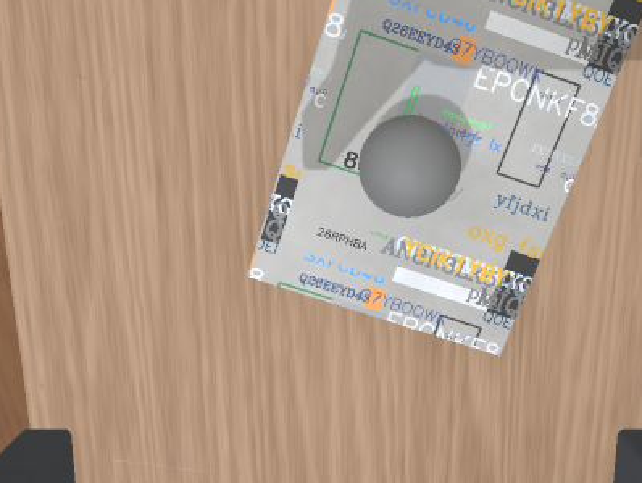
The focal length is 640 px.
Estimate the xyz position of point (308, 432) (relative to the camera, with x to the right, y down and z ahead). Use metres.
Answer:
(-0.006, 0.100, 0.337)

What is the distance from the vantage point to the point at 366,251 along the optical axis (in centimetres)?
29.8

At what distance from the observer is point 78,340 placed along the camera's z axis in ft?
1.08

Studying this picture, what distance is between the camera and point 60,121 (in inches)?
11.91

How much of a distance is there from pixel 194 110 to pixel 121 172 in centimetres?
4.6

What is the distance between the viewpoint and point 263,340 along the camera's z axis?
325mm

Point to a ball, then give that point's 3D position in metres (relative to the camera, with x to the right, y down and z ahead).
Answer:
(410, 165), at (0.035, -0.029, 0.245)

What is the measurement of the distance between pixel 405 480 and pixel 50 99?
0.26 metres

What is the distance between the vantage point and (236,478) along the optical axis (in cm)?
34.5

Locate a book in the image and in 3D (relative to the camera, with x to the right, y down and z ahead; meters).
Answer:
(475, 68), at (0.067, -0.075, 0.276)

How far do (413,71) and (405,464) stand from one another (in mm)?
202

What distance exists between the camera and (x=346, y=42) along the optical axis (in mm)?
276

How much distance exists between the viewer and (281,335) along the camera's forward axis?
324 millimetres

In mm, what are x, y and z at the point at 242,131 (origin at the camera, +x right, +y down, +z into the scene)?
(-36, -51, 300)

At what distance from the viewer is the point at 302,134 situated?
28.6cm

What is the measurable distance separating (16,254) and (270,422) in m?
0.15
